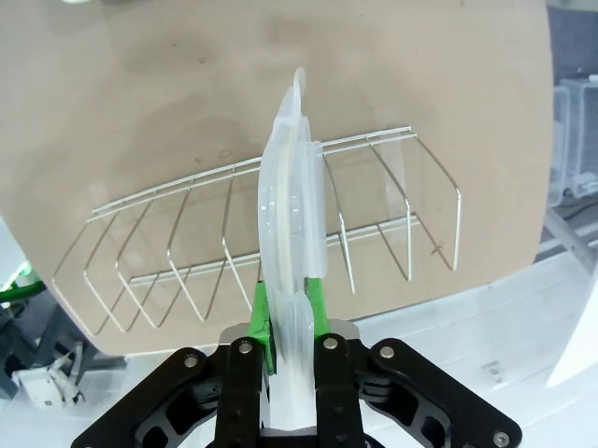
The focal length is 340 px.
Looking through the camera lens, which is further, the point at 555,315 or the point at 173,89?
the point at 555,315

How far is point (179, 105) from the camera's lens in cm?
24.2

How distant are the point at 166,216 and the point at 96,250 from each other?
97 mm

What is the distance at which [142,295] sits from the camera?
0.345 meters

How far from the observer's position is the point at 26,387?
1.219m

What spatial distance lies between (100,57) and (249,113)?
0.439 feet

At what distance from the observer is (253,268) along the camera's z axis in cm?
32.9

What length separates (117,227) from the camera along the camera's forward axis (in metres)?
0.296

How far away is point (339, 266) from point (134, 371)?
5.976 ft

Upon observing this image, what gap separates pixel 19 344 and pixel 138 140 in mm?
2409

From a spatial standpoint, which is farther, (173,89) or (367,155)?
(367,155)

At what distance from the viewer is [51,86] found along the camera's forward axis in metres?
0.218

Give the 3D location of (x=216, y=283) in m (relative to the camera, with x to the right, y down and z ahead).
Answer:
(-0.084, 0.053, 0.338)

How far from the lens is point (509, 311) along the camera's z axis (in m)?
1.321

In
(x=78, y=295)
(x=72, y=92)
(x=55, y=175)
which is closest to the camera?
(x=72, y=92)

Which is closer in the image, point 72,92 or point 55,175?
point 72,92

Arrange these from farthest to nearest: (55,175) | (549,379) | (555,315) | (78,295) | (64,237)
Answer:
(555,315) → (549,379) → (78,295) → (64,237) → (55,175)

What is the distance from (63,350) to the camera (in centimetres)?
157.9

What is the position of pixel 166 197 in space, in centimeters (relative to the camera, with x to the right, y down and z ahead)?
(-11.6, -3.0, 28.3)

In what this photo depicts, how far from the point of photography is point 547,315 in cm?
121.8

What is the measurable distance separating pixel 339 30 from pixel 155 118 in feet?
0.517

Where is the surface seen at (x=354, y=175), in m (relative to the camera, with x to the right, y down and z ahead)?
(0.047, -0.048, 0.282)

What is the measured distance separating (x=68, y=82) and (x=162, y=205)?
0.142 m
